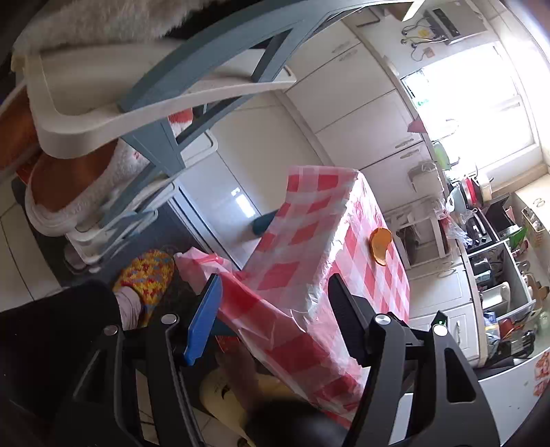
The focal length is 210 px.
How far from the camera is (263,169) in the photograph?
0.983 meters

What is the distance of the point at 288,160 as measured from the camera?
1180 mm

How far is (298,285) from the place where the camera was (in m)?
0.239

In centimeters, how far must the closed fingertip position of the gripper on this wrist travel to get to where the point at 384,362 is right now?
9.0

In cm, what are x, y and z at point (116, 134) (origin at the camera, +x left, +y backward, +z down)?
(6.4, -6.2, -3.6)

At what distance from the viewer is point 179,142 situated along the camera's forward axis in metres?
0.152

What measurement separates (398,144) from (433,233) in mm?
707

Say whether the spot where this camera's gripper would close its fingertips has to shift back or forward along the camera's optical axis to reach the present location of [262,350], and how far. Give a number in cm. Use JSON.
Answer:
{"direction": "forward", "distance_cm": 6.5}

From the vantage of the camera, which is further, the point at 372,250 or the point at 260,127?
the point at 260,127

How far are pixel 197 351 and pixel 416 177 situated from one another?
1.437 metres

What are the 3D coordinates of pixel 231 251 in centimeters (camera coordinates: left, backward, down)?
(14.2, -70.7, 9.3)

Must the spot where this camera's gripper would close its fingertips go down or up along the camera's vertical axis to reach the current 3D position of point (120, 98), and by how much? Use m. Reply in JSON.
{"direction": "up", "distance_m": 0.082}

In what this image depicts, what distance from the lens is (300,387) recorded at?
0.216 meters

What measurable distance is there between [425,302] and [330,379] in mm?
1160

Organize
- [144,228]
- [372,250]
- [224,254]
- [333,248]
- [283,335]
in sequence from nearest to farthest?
[283,335] → [333,248] → [372,250] → [144,228] → [224,254]

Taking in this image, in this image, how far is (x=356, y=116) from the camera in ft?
3.860

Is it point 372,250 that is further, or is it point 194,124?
point 372,250

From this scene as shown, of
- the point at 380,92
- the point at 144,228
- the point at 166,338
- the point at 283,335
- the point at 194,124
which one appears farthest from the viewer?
the point at 380,92

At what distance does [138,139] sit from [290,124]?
56.06 inches

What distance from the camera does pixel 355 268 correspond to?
0.333 m

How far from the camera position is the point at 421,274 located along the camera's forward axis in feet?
3.803

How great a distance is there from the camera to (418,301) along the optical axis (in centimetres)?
101.1

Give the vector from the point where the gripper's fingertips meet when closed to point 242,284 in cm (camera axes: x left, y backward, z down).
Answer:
(3.3, -8.5, 3.0)

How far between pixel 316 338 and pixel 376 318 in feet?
0.506

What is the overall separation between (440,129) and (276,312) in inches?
81.76

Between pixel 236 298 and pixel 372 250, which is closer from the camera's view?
pixel 236 298

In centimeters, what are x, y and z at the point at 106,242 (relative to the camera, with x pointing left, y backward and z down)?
(26.9, -26.2, 3.0)
